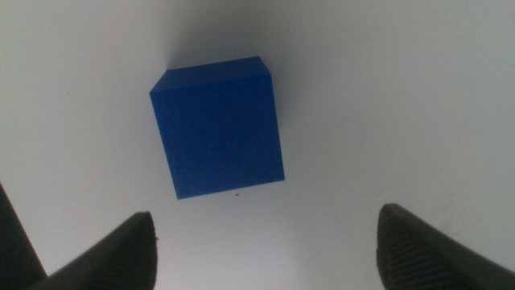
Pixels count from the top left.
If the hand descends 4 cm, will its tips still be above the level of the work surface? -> yes
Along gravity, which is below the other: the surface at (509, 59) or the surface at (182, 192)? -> the surface at (509, 59)
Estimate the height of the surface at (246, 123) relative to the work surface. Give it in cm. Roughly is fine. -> roughly 4 cm
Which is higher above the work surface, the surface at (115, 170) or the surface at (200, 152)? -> the surface at (200, 152)
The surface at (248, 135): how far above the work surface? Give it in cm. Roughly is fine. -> roughly 4 cm
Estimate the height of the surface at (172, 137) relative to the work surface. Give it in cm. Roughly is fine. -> roughly 4 cm
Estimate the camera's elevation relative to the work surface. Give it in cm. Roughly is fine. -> roughly 18 cm
